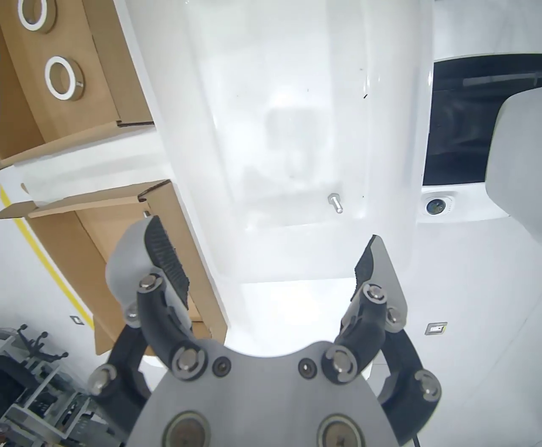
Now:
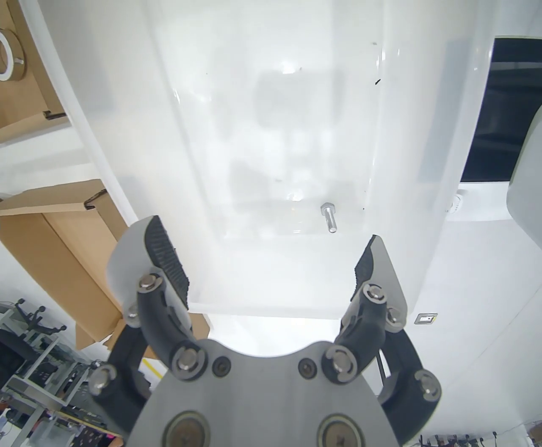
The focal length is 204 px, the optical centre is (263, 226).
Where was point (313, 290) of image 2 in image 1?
[324, 277]
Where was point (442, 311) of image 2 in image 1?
[451, 319]
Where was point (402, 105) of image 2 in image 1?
[385, 113]
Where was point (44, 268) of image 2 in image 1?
[77, 268]
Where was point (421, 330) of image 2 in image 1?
[432, 340]
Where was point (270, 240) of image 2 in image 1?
[286, 230]
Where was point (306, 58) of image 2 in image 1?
[311, 83]
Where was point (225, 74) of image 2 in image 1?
[251, 96]
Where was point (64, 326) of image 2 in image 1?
[66, 353]
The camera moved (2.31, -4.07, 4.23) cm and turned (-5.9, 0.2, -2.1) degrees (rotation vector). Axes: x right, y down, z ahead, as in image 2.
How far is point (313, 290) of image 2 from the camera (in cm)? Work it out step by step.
In image 1: (324, 277)
Lens distortion: small
With the camera's turn undone = (324, 277) rotated by (5.9, -0.2, 2.1) degrees = (320, 257)
Parallax in y = 257 − 290 = -33 px
Pixels from centre = 257 − 226 = 31 px
Depth = (focal length × move down − pixels from centre × move ahead) / parallax = (204 × (-4.07) − 31 × 4.23) / (-33) = (-830.28 − 131.13) / (-33) = -961.41 / (-33) = 29.1 cm
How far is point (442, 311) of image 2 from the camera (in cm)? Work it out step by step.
In image 1: (451, 319)
Lens distortion: too large to triangulate
Estimated depth ≈ 145.0 cm
